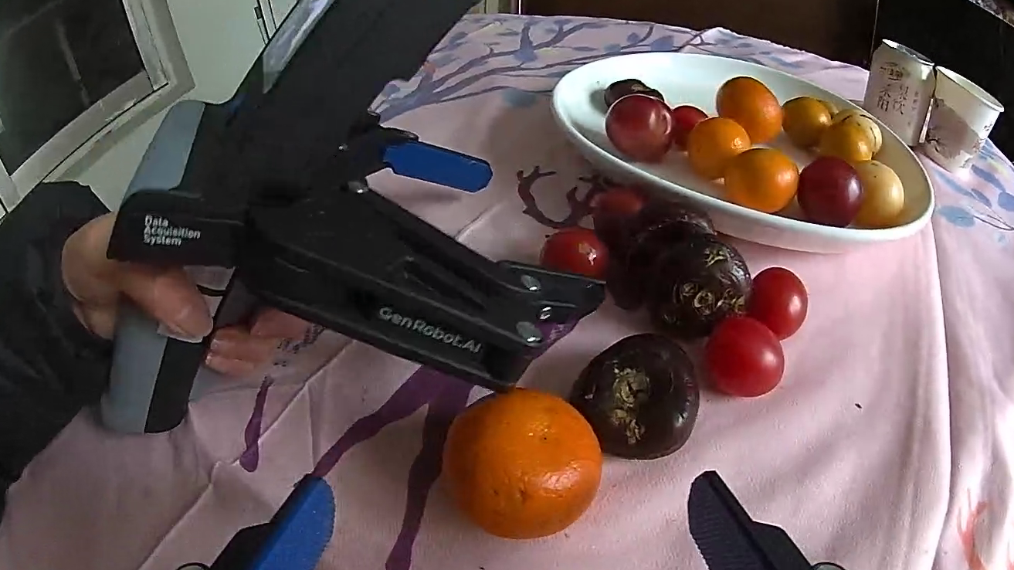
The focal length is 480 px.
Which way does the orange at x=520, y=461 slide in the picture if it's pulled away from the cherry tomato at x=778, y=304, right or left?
left
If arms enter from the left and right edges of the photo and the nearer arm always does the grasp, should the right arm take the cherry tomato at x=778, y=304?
yes
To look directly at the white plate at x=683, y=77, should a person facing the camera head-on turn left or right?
left
